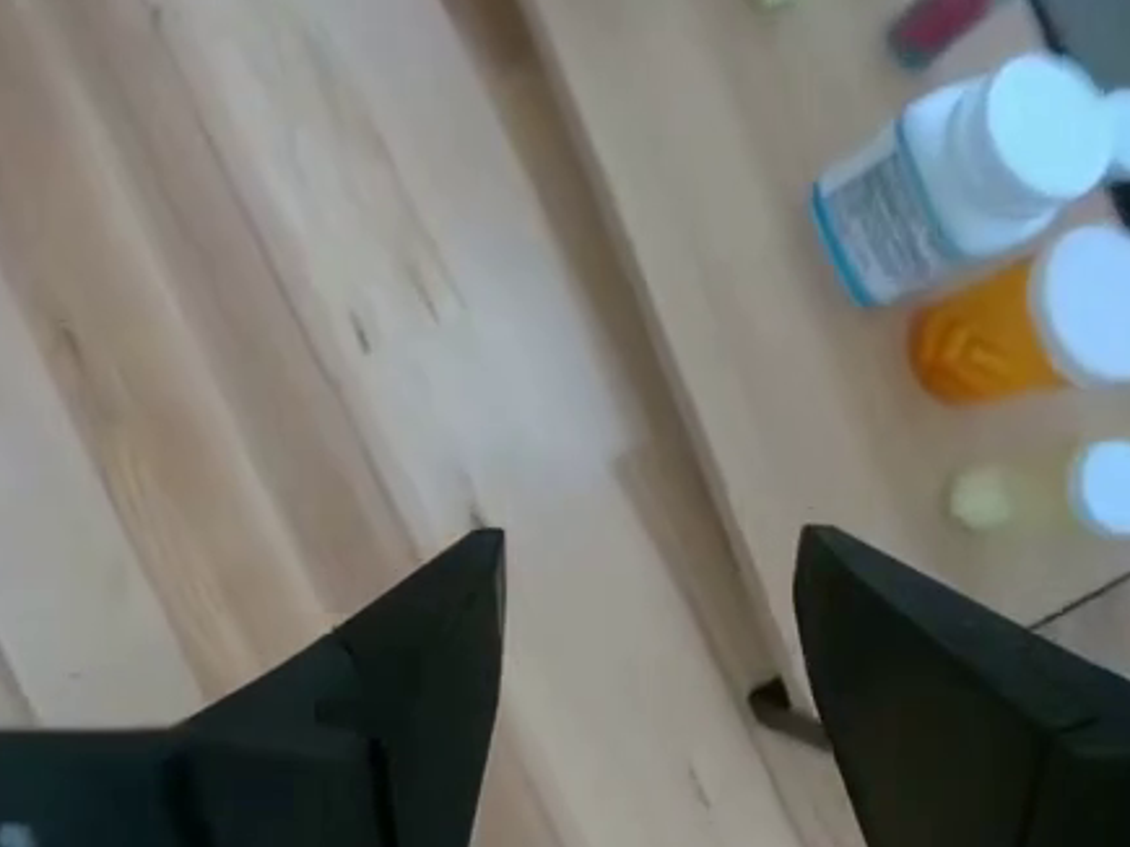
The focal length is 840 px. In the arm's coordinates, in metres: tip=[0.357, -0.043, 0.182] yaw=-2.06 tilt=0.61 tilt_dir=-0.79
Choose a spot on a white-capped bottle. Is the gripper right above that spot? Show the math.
White-capped bottle: at (988, 157)
Spot straight below the gripper: (494, 595)
Offset right in the picture ≈ 0.111 m
Offset up in the picture ≈ 0.109 m
Picture right, in the arm's axes = (cos(yaw), sin(yaw)) = (cos(-2.06), sin(-2.06)) = (-0.470, -0.883)
Picture up, in the arm's axes = (-sin(yaw), cos(yaw)) = (0.883, -0.470)
Move = offset right × picture right + offset up × picture up = 0.111 × (-0.470, -0.883) + 0.109 × (0.883, -0.470) = (0.044, -0.149) m
Goal = tip + move = (0.357, -0.043) + (0.044, -0.149) = (0.401, -0.192) m
Length of the move = √(0.044² + (-0.149)²) = 0.155 m
Lined up (within 0.02 m)? 0.155 ≥ 0.02, so no
